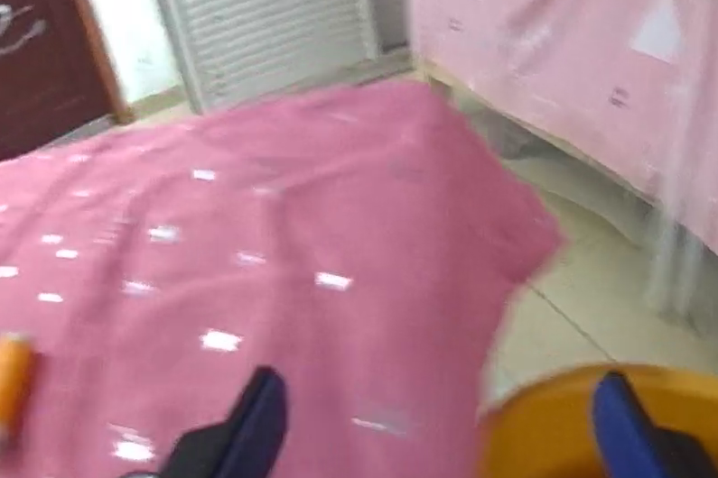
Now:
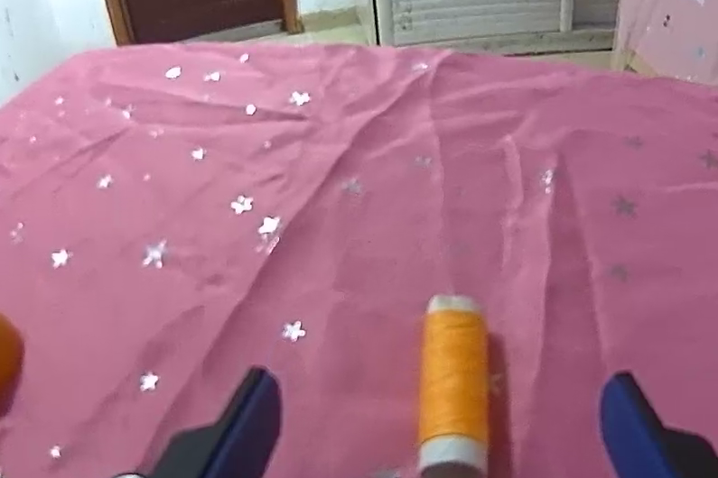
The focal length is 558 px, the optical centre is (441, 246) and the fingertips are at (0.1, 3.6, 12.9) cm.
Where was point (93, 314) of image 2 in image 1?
out of view
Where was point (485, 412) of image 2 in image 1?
[3, 401]
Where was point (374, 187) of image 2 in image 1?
[16, 266]
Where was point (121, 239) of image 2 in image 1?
out of view
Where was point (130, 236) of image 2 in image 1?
out of view
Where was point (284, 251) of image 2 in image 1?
out of view
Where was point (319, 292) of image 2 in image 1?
out of view
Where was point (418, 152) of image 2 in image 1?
[51, 232]
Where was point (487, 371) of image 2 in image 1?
[19, 376]
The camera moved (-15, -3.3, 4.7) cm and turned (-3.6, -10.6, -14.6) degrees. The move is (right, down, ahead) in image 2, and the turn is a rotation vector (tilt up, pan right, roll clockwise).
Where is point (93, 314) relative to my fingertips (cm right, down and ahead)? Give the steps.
Same point in image 1: out of view, so can't triangulate
Estimated depth ≈ 17.7 cm
Right of the camera ≈ -13.0 cm
Down from the camera ≈ 2.5 cm
From the fingertips = (right, down, depth) - fingertips = (-13.0, 2.5, 17.7) - (0.1, 3.6, 12.9) = (-13.1, -1.1, 4.8) cm
Would the fingertips close on that exact spot? no
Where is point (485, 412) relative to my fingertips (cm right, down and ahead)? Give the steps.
Same point in image 1: (3, 401)
Lens distortion: too large to triangulate
Estimated depth ≈ 13.7 cm
Right of the camera = (x - centre x) · depth / focal length = (485 - 441) · 13.7 / 558 = 1.1 cm
Down from the camera = (y - centre y) · depth / focal length = (412 - 246) · 13.7 / 558 = 4.1 cm
From the fingertips = (right, down, depth) - fingertips = (1.1, 4.1, 13.7) - (0.1, 3.6, 12.9) = (1.0, 0.5, 0.8) cm
Would the fingertips close on that exact spot? maybe
